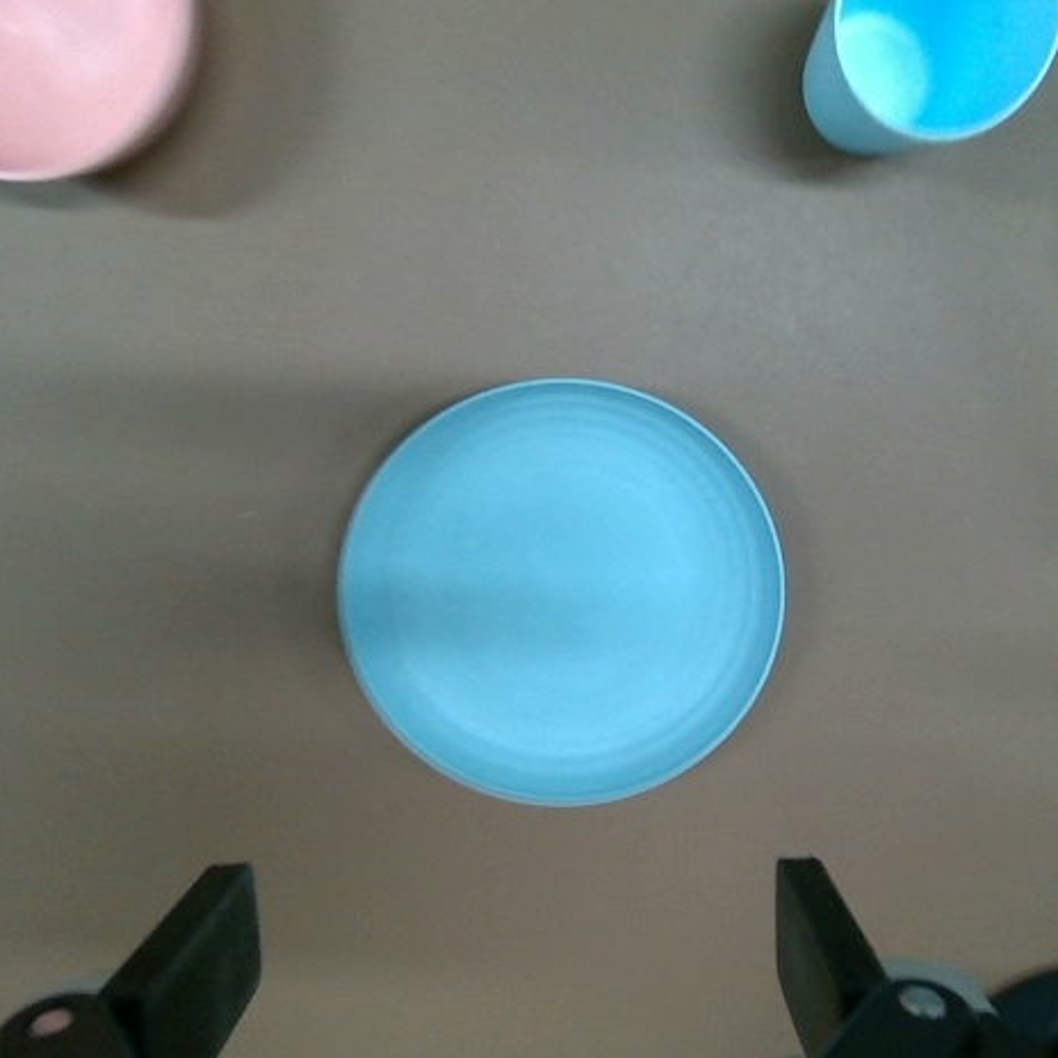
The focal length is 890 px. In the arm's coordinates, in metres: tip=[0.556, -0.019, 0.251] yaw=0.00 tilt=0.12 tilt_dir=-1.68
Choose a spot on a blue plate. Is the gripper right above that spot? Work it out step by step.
Blue plate: at (564, 575)
Going straight down, the gripper lands at: (555, 554)
Offset right in the image ≈ 0.004 m
Offset up in the image ≈ -0.010 m
Image right, in the arm's axes = (cos(yaw), sin(yaw)) = (cos(0.00), sin(0.00)) = (1.000, 0.000)
Image up, in the arm's axes = (-sin(yaw), cos(yaw)) = (0.000, 1.000)
Move = offset right × image right + offset up × image up = 0.004 × (1.000, 0.000) + (-0.010) × (0.000, 1.000) = (0.004, -0.010) m
New position = tip + move = (0.556, -0.019) + (0.004, -0.010) = (0.560, -0.029) m
Length of the move = √(0.004² + (-0.010)²) = 0.011 m
Lined up (within 0.02 m)? 0.011 < 0.02, so yes
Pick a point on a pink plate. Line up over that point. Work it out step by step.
Pink plate: at (3, 90)
Going straight down, the gripper lands at: (555, 554)
Offset right in the image ≈ -0.216 m
Offset up in the image ≈ 0.197 m
Image right, in the arm's axes = (cos(yaw), sin(yaw)) = (cos(0.00), sin(0.00)) = (1.000, 0.000)
Image up, in the arm's axes = (-sin(yaw), cos(yaw)) = (0.000, 1.000)
Move = offset right × image right + offset up × image up = -0.216 × (1.000, 0.000) + 0.197 × (0.000, 1.000) = (-0.216, 0.197) m
New position = tip + move = (0.556, -0.019) + (-0.216, 0.197) = (0.340, 0.178) m
Length of the move = √((-0.216)² + 0.197²) = 0.292 m
Lined up already (within 0.02 m)? 0.292 ≥ 0.02, so no
